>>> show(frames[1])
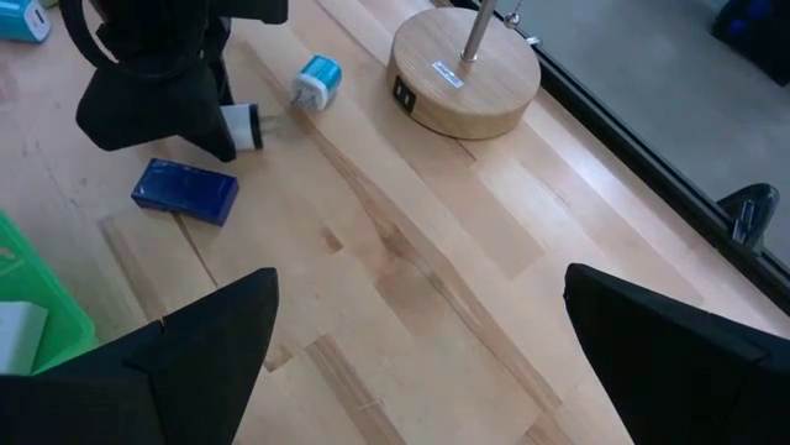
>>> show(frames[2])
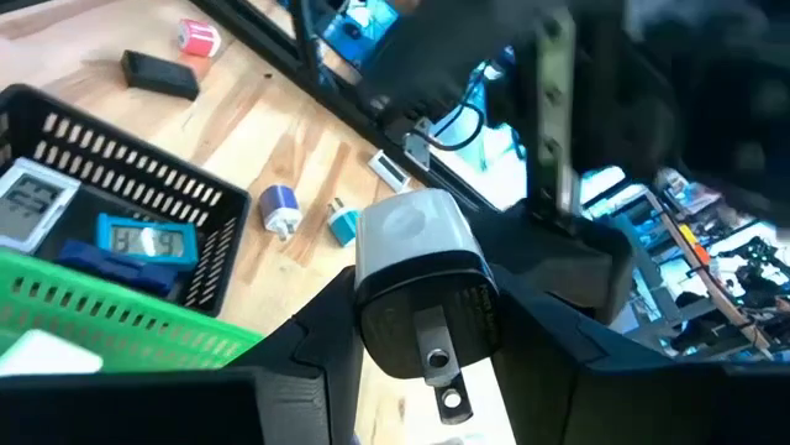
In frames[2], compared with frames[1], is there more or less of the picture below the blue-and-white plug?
less

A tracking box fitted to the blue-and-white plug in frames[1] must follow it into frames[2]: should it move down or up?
down

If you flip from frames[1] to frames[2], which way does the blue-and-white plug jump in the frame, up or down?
down

